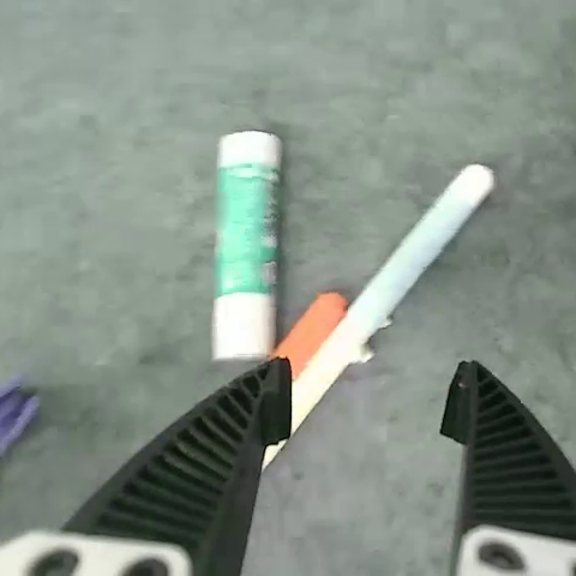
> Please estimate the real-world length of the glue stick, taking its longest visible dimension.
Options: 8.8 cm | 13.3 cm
8.8 cm
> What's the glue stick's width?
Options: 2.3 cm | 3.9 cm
2.3 cm
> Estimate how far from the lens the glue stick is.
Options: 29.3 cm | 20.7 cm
20.7 cm
